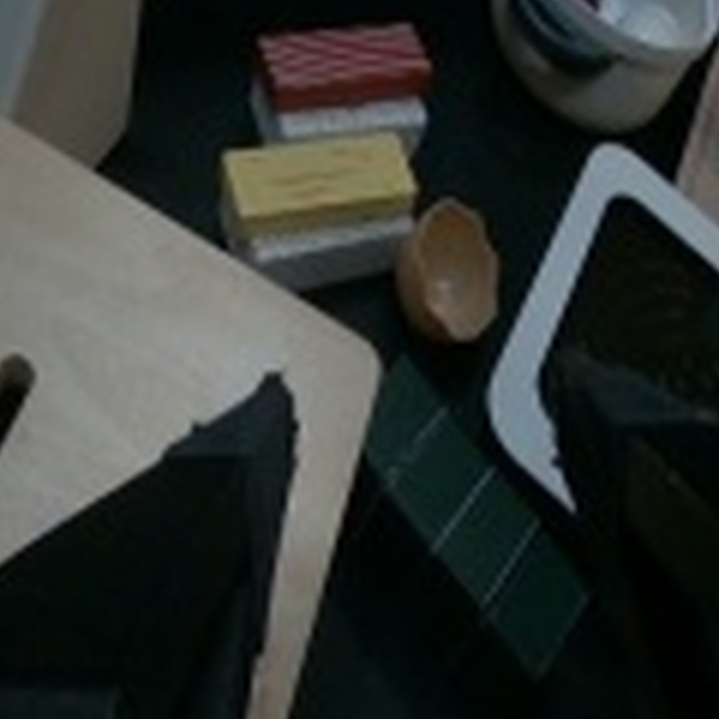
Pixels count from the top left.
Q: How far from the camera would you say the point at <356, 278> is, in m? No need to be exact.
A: The point at <356, 278> sits about 0.39 m away.
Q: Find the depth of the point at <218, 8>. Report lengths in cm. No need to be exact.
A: I'd say 42 cm.
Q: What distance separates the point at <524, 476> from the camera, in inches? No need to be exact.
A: Depth: 13 in.
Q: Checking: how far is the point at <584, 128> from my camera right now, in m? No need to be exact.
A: I'd say 0.47 m.
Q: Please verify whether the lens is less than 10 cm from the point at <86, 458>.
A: No.
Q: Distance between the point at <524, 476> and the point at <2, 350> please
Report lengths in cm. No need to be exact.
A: Just about 20 cm.
